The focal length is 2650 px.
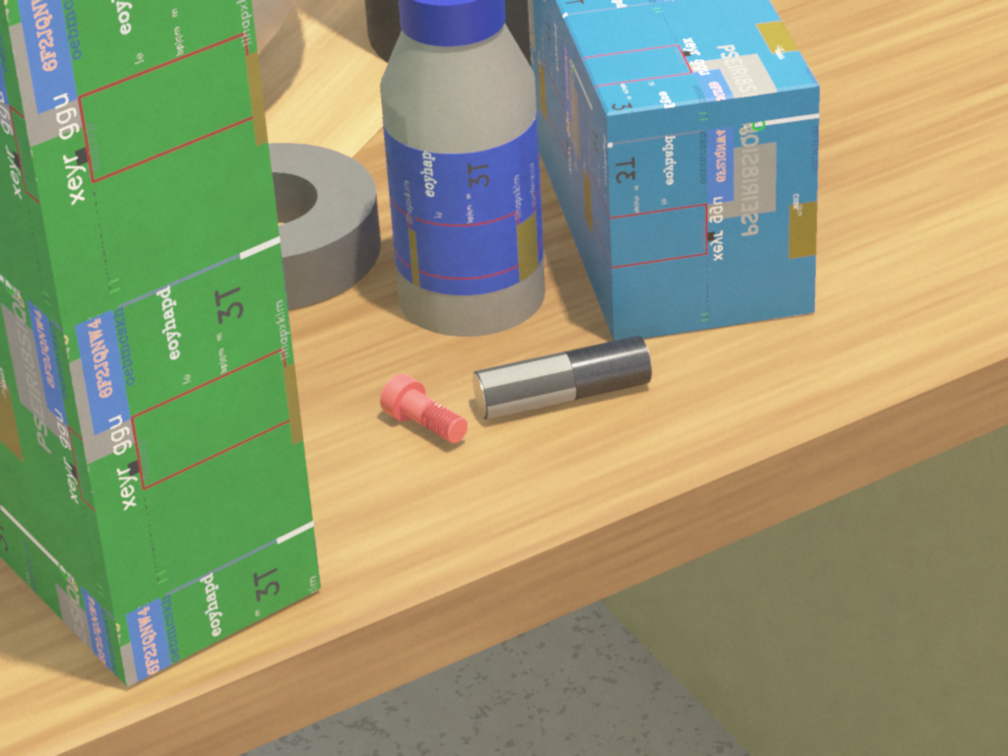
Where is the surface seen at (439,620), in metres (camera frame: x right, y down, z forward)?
(-0.017, 0.065, 0.706)

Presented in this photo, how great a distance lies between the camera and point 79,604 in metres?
0.678

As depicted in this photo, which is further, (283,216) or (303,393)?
(283,216)

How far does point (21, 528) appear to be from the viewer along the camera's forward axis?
69.2 cm

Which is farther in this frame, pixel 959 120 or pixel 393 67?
pixel 959 120

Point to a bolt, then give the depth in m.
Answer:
(420, 408), 0.750 m

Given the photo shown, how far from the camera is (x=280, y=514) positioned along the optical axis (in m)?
0.678

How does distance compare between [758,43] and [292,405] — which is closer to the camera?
[292,405]

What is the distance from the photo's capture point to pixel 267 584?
687 mm

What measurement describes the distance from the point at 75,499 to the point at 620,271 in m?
0.195

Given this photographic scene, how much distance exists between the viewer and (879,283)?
80.5 centimetres

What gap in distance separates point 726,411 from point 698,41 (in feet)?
0.356

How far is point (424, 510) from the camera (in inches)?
28.62

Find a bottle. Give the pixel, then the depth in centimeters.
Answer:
[463,169], 75.9 centimeters

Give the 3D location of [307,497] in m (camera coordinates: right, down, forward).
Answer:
(-0.050, 0.031, 0.681)

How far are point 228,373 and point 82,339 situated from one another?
46 mm

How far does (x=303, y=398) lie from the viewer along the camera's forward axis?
2.533 ft

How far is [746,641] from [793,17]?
3.155ft

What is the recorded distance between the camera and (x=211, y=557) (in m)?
0.670
